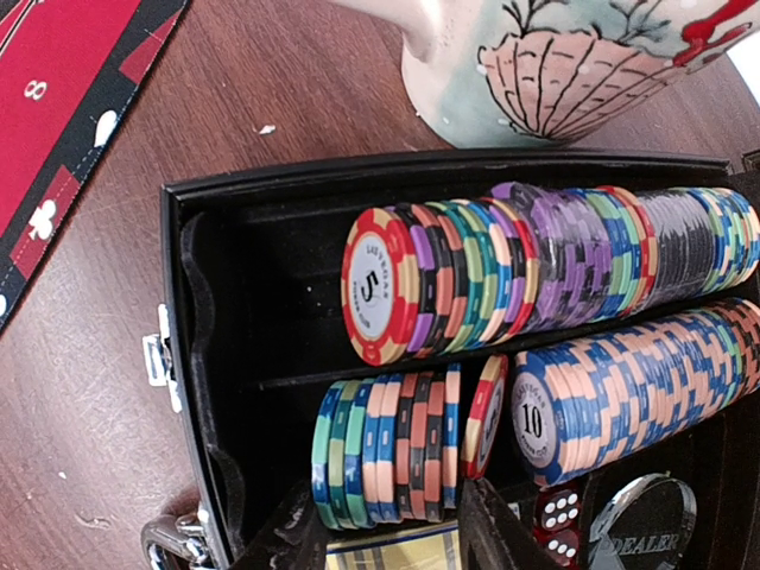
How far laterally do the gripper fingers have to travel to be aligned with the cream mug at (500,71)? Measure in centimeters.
right by 2.6 cm
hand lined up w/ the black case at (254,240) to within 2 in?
no
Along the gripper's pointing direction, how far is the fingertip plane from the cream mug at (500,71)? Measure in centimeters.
3.4 cm
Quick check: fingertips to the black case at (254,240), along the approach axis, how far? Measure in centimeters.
4.0 cm
